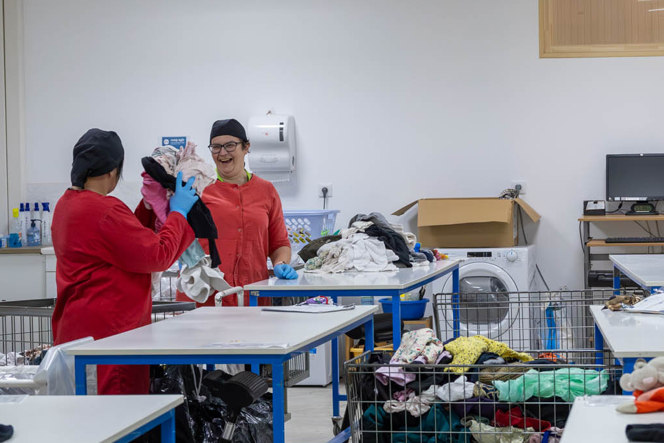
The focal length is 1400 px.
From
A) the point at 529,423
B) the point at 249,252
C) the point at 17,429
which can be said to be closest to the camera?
the point at 17,429

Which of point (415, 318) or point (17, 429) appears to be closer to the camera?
point (17, 429)

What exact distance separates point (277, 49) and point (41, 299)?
8.44 feet

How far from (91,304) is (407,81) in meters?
5.67

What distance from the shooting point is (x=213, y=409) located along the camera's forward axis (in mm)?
5099

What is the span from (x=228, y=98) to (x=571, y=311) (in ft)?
10.1

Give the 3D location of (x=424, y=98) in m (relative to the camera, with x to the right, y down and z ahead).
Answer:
(0.67, -0.89, 10.24)

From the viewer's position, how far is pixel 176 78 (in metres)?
10.6

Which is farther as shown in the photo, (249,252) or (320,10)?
(320,10)

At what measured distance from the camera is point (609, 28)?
10014 mm

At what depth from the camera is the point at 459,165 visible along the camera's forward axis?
10.2 meters

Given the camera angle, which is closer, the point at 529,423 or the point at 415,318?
the point at 529,423

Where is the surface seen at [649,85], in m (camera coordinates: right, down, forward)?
(2.25, -0.96, 9.99)

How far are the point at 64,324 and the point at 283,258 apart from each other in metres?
2.14

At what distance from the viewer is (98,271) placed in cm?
493

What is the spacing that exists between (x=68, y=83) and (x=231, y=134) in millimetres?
4506

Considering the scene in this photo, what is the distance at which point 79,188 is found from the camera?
4904 mm

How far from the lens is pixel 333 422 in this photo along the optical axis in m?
7.16

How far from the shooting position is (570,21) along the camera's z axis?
396 inches

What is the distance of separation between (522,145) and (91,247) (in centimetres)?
575

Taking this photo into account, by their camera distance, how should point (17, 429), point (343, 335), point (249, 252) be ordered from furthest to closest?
point (343, 335) > point (249, 252) > point (17, 429)

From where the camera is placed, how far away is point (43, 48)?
10702 millimetres

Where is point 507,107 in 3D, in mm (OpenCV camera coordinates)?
(1261, -819, 10150)
